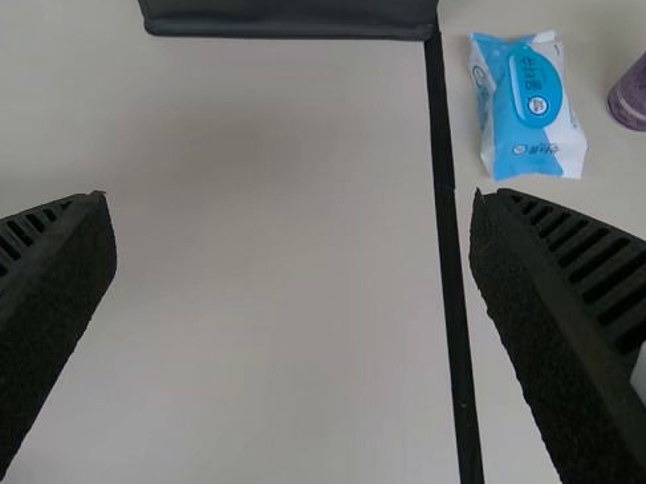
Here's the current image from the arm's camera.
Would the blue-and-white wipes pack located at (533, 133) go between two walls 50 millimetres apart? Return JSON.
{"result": false}

